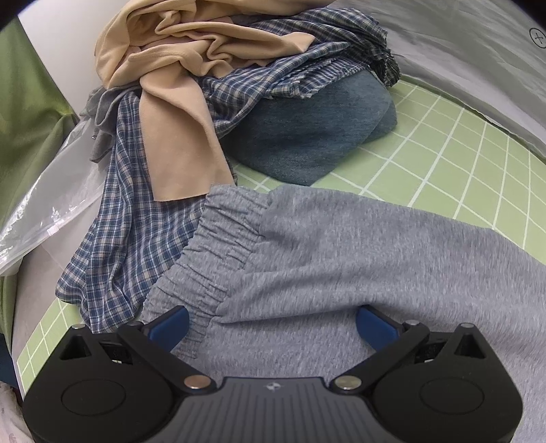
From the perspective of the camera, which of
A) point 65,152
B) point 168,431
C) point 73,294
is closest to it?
point 168,431

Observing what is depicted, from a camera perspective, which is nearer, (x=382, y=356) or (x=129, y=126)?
(x=382, y=356)

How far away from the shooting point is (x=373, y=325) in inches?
4.55

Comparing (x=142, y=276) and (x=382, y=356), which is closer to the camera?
(x=382, y=356)

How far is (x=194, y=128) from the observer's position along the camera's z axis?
7.11 inches

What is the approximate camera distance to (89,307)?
161 mm

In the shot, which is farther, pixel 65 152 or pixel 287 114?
pixel 65 152

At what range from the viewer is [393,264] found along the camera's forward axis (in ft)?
0.472

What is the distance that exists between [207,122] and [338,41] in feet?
0.569

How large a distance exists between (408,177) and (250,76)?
0.162 m

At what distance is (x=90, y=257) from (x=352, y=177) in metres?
0.229

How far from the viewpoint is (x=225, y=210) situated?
0.536 feet

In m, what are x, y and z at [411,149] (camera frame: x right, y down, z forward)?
(0.138, -0.098, 0.212)

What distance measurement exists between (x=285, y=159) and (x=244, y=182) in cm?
4.4

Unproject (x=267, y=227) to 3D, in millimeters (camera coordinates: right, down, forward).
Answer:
(-3, -13, 159)

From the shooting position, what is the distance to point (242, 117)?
7.21 inches

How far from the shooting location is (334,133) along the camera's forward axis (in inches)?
7.80

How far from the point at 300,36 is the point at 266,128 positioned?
0.403 ft

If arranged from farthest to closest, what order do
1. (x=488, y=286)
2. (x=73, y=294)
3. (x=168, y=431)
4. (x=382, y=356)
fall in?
(x=73, y=294), (x=488, y=286), (x=382, y=356), (x=168, y=431)

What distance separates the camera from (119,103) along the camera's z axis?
0.179 meters

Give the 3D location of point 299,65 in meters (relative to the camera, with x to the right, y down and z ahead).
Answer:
(0.024, -0.157, 0.177)

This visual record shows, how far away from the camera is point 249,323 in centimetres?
14.4

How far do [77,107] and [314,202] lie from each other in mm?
445
